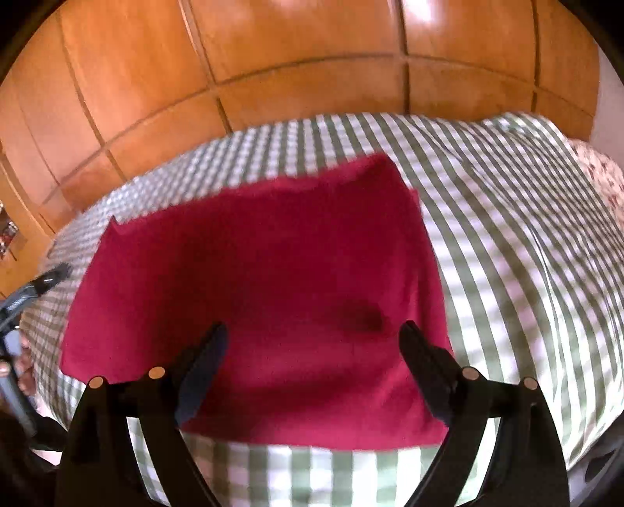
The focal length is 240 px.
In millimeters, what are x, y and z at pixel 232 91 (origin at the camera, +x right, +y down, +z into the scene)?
(-166, -357, 381)

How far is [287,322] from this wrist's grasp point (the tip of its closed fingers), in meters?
0.04

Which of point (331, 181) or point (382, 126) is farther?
point (382, 126)

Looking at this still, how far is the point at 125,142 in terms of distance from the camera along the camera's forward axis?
42.5 cm

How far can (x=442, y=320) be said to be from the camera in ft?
0.47

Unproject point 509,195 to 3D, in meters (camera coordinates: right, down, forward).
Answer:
(0.279, -0.096, 0.240)

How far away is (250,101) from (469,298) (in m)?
0.51

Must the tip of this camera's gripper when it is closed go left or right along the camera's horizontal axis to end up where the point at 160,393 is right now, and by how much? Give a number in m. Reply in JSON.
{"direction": "left", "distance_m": 0.051}

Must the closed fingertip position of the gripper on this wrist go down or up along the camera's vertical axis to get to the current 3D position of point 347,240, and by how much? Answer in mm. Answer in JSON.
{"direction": "up", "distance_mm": 56}

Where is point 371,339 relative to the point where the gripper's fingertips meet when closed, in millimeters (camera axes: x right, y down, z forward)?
(39, 15, 21)

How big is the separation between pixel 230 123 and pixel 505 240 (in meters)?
0.54

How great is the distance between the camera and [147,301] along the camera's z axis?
203mm

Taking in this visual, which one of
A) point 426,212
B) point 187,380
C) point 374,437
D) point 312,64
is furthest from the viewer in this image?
point 312,64

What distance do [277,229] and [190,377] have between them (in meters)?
0.17

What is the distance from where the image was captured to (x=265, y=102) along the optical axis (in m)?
0.41

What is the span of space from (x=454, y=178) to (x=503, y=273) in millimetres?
151

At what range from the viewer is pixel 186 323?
182mm

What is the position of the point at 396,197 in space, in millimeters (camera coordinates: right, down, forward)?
(78, -61, 208)

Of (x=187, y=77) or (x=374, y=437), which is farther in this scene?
(x=187, y=77)

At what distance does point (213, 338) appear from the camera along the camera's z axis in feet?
0.31

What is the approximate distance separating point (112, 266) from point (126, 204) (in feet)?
0.91

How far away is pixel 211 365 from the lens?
0.09 meters

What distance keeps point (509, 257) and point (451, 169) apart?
154 mm

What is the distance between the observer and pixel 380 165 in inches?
9.25

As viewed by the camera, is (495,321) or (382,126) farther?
(382,126)

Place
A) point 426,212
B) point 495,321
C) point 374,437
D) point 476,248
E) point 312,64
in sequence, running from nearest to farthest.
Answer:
1. point 374,437
2. point 495,321
3. point 476,248
4. point 426,212
5. point 312,64

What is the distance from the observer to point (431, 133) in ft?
1.08
